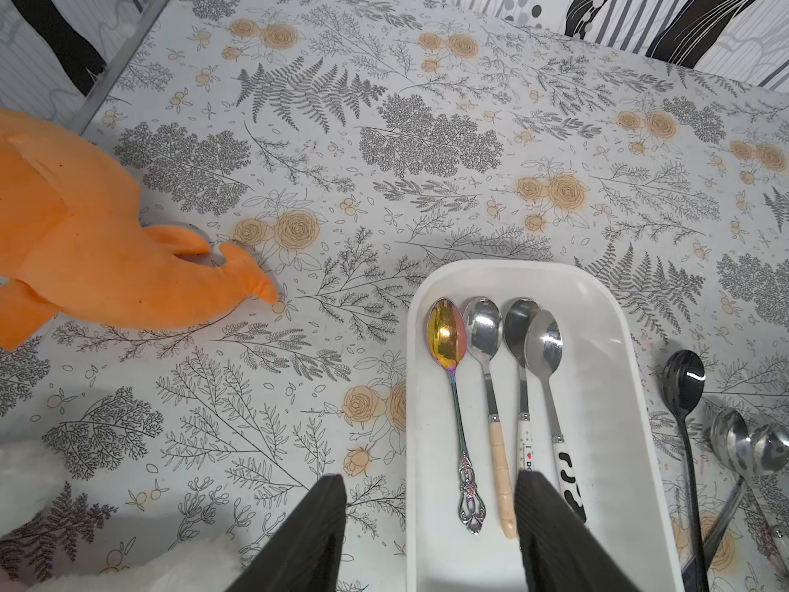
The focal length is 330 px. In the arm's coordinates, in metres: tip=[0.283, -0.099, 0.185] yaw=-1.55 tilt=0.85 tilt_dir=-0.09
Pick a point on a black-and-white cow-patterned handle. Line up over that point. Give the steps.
Black-and-white cow-patterned handle: pixel (563, 459)
Going straight down, the gripper lands at: (399, 456)
Error right in the image ≈ 0.133 m
Error up in the image ≈ -0.004 m
Image right, in the arm's axes = (cos(yaw), sin(yaw)) = (cos(-1.55), sin(-1.55)) = (0.021, -1.000)
Image up, in the arm's axes = (-sin(yaw), cos(yaw)) = (1.000, 0.021)
Move = error right × image right + error up × image up = 0.133 × (0.021, -1.000) + (-0.004) × (1.000, 0.021) = (-0.001, -0.133) m
New position = tip + move = (0.283, -0.099) + (-0.001, -0.133) = (0.282, -0.232) m
Length of the move = √((-0.001)² + (-0.133)²) = 0.133 m
Already lined up (within 0.02 m)? 0.133 ≥ 0.02, so no
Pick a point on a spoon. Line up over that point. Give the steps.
Spoon: pixel (484, 317)
Going straight down, the gripper lands at: (399, 456)
Error right in the image ≈ 0.068 m
Error up in the image ≈ 0.100 m
Image right, in the arm's axes = (cos(yaw), sin(yaw)) = (cos(-1.55), sin(-1.55)) = (0.021, -1.000)
Image up, in the arm's axes = (-sin(yaw), cos(yaw)) = (1.000, 0.021)
Move = error right × image right + error up × image up = 0.068 × (0.021, -1.000) + 0.100 × (1.000, 0.021) = (0.101, -0.066) m
New position = tip + move = (0.283, -0.099) + (0.101, -0.066) = (0.384, -0.165) m
Length of the move = √(0.101² + (-0.066)²) = 0.121 m
Already lined up (within 0.02 m)? 0.121 ≥ 0.02, so no
